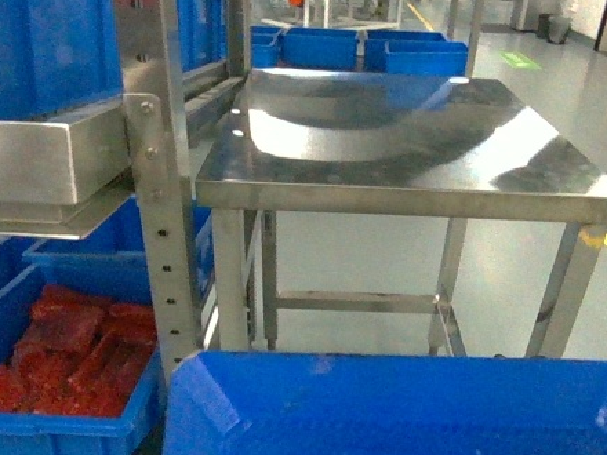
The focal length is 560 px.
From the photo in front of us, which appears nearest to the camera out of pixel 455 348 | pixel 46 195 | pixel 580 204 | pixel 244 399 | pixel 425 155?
pixel 244 399

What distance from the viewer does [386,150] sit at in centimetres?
82.5

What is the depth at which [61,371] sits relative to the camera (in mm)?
942

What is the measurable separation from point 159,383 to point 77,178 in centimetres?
44.4

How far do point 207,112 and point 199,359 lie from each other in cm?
81.5

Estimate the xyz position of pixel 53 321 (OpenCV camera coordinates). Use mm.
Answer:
(-480, 183, 1066)

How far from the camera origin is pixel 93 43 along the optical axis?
72.3 centimetres

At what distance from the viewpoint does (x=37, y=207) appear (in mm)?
505

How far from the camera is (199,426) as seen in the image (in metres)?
0.074

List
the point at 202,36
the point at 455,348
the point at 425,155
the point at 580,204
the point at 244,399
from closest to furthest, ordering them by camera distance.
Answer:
the point at 244,399 < the point at 580,204 < the point at 425,155 < the point at 202,36 < the point at 455,348

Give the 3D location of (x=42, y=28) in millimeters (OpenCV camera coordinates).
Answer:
(-272, -208, 593)

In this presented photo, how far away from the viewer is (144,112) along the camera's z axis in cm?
58.7

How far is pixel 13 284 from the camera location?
3.500ft

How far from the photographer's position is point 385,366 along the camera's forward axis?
79 mm

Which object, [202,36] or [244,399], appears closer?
[244,399]

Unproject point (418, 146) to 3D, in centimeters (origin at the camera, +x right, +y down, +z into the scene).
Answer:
(17.4, -12.1, 84.7)

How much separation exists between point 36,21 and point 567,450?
644mm

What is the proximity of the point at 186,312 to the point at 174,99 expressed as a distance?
10.74 inches

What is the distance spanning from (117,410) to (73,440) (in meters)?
0.161

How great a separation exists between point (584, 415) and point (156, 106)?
568 mm

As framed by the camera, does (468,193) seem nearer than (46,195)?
No

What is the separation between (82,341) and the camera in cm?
100.8

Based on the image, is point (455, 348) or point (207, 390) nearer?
point (207, 390)
